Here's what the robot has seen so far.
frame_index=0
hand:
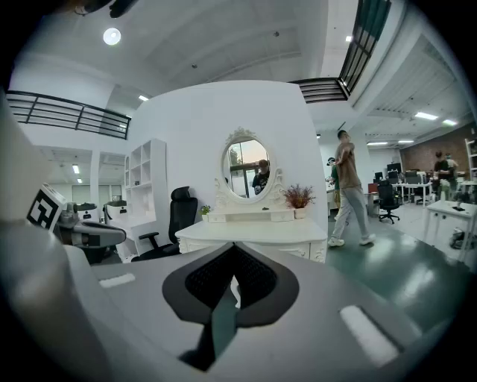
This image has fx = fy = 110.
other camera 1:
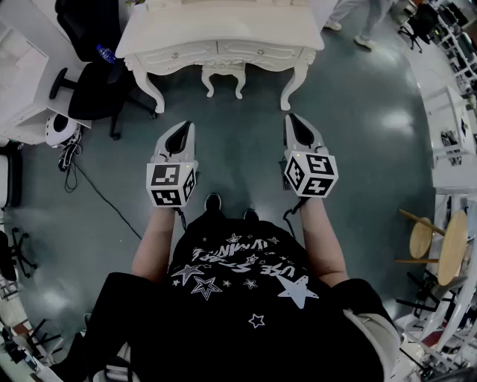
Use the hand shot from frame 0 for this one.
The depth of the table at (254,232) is 0.66 m.
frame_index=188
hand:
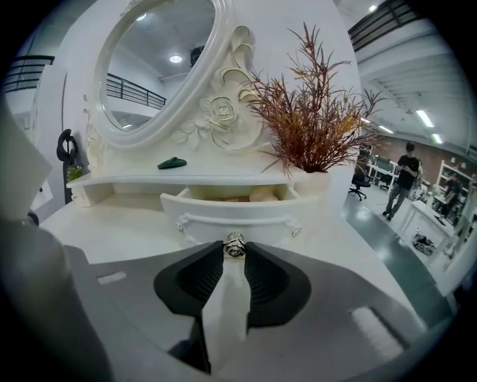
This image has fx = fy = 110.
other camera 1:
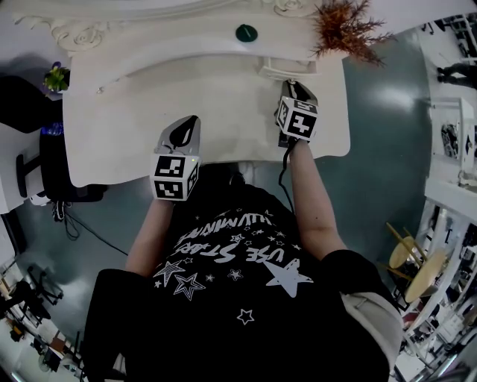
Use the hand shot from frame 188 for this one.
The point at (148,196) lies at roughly 0.28 m from the camera.
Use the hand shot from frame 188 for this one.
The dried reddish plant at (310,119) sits 0.14 m from the camera.
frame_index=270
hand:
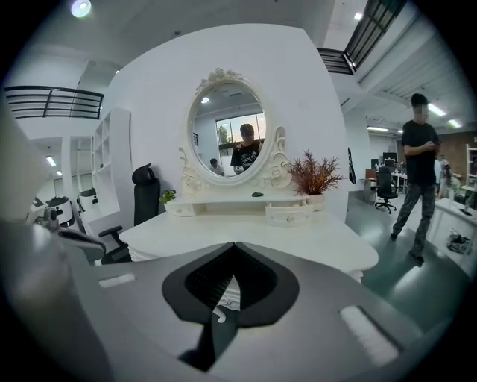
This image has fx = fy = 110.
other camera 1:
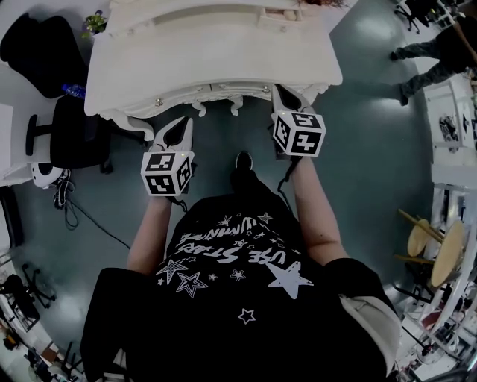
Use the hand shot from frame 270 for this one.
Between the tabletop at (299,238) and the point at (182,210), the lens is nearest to the tabletop at (299,238).
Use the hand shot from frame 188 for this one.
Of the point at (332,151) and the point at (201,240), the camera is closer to the point at (201,240).
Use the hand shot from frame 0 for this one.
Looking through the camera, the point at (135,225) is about 0.99 m away.
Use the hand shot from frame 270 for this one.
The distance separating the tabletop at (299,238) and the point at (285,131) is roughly 0.48 m.
